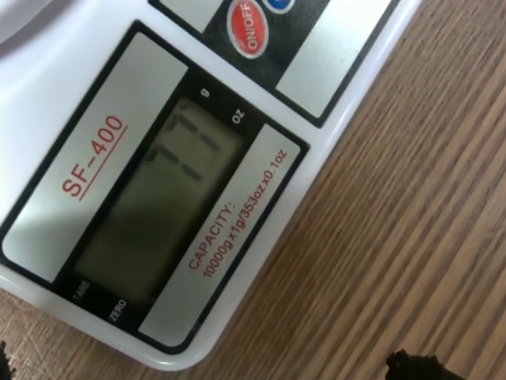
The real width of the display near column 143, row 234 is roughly 0.02 m.
